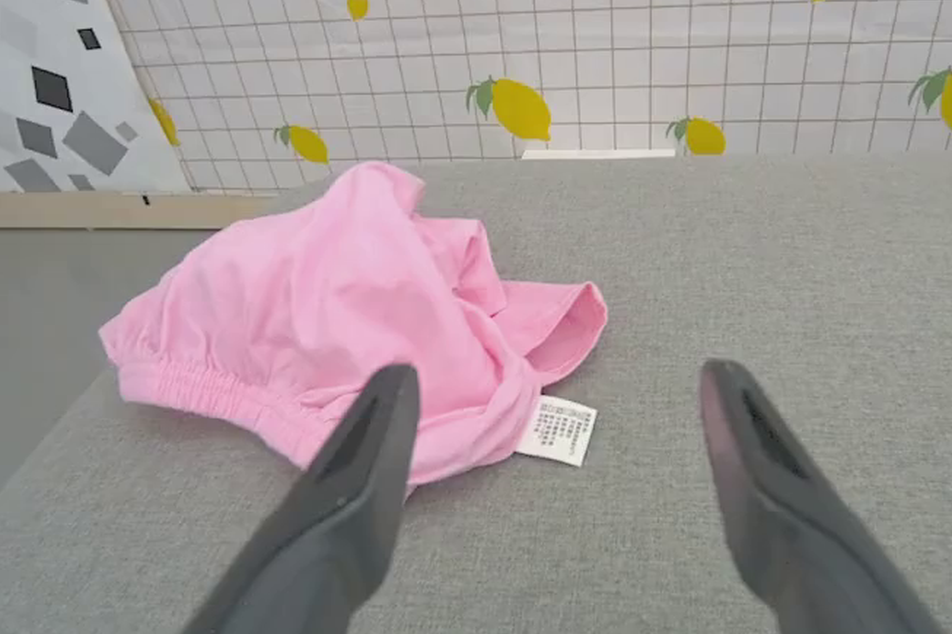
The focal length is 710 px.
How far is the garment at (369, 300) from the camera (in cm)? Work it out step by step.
Real span ≈ 10.4 cm
Endpoints: (279, 450), (420, 217)
Span in pixels = √((420 − 279)² + (450 − 217)²) = 272 px
Depth = focal length × real span ÷ span in pixels = 710 × 10.4 ÷ 272 = 27.1 cm
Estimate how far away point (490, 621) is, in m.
0.232
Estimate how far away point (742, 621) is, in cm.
22.2
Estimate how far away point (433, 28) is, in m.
0.946
